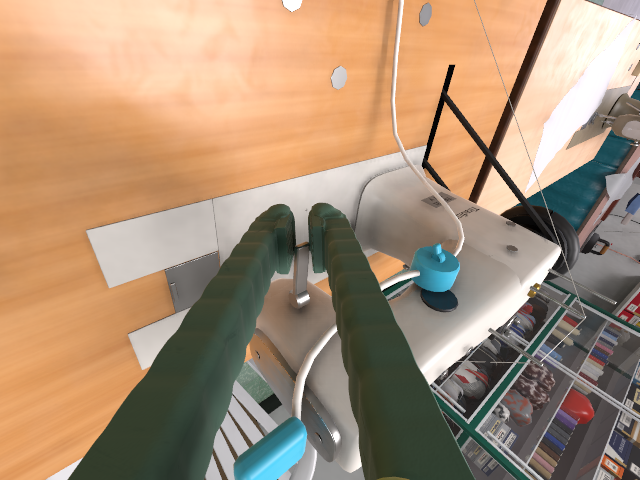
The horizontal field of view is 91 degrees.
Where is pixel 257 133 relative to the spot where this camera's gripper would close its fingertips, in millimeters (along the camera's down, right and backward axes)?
(-92, -44, -55)

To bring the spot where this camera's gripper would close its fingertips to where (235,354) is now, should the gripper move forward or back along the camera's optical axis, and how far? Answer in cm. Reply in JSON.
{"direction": "back", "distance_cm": 11.9}

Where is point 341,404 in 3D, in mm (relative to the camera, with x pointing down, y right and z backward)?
(106, 14, -204)

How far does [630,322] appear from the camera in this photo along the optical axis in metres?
2.56

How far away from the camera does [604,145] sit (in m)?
1.96

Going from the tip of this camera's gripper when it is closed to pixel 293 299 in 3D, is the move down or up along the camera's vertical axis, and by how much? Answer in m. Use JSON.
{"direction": "down", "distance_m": 0.053}

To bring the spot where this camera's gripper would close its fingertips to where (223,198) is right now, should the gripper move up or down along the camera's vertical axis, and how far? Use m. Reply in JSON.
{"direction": "up", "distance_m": 0.033}

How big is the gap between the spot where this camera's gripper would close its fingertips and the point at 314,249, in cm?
3.7

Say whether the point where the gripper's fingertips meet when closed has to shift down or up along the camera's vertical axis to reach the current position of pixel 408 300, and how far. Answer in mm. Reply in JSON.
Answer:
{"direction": "down", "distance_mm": 60}

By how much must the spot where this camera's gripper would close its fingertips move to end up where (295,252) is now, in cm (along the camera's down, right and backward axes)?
(1.4, -0.4, 0.7)

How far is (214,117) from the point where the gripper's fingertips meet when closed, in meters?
0.12

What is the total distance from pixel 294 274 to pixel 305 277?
0.43 inches

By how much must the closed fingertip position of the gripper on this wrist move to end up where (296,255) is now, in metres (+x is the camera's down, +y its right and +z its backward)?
(0.017, -0.004, 0.006)

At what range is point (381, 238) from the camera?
450mm

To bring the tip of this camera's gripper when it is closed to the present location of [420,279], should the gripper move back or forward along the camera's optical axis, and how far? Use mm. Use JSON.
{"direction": "forward", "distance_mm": 59}

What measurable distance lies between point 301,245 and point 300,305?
5.3 centimetres

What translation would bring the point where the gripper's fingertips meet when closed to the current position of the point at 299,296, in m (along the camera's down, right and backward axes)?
(0.050, -0.003, -0.015)

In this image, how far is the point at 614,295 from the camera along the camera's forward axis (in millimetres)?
2767

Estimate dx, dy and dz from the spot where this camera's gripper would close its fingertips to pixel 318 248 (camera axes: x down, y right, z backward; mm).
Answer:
(11, 12, 33)
